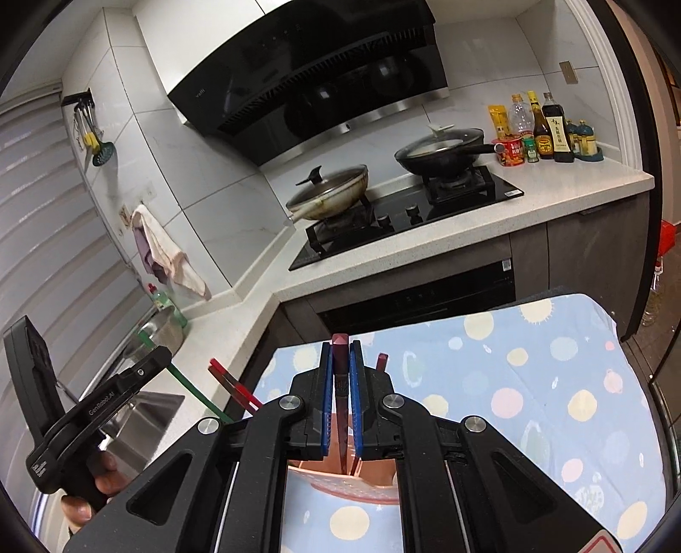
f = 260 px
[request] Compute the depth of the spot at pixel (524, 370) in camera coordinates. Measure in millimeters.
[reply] 296 mm
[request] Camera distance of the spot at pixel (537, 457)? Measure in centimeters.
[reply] 19.2 cm
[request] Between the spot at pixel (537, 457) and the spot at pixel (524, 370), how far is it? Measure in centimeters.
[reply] 13.4 cm
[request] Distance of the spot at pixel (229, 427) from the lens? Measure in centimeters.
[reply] 7.0 cm
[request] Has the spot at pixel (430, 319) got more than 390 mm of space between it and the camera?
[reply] yes
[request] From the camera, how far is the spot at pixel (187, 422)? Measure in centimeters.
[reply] 42.0 cm
